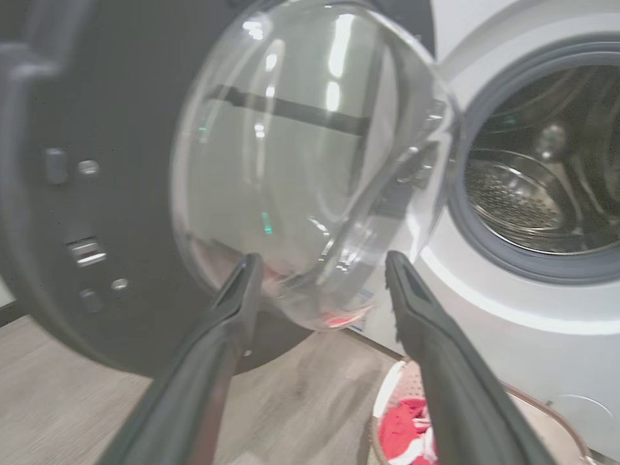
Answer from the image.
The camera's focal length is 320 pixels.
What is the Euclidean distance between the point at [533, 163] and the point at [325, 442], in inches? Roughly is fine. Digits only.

30

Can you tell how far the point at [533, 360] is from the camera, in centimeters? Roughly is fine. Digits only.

53

